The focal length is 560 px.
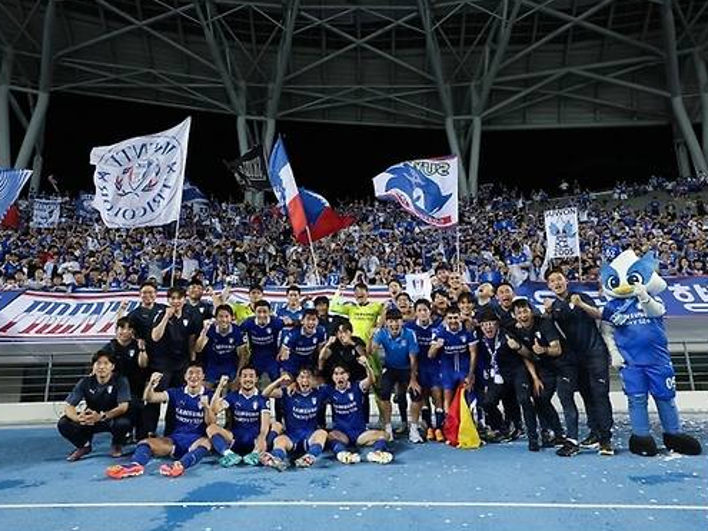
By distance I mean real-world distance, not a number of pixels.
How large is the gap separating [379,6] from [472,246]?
13.9 meters

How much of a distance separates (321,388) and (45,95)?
27.0 meters

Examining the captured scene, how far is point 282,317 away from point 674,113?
97.1ft

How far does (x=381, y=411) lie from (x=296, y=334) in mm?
1550

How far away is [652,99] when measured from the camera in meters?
33.4

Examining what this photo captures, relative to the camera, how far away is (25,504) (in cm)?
499

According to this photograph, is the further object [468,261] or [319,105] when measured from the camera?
[319,105]

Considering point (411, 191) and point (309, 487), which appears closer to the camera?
point (309, 487)

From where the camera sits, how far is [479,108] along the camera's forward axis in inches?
1199

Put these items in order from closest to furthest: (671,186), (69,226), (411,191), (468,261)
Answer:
(411,191), (468,261), (69,226), (671,186)

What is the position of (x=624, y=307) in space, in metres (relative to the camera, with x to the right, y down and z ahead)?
(3.01, 0.46, 6.16)

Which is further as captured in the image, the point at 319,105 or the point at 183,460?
the point at 319,105

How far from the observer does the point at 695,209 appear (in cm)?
2388

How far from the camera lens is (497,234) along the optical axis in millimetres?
23581

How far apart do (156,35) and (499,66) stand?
17.0 metres

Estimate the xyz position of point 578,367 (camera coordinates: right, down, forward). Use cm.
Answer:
(263, 119, 651)

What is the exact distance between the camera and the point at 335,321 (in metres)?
7.42

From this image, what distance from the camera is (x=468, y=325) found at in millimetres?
7332

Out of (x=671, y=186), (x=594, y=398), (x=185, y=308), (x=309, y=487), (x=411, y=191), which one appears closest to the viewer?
(x=309, y=487)

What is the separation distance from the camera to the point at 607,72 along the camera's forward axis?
105ft

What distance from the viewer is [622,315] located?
20.1ft

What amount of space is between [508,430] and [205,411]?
3907 mm

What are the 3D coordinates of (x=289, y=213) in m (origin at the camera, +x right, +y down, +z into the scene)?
(-1.39, -1.12, 12.12)
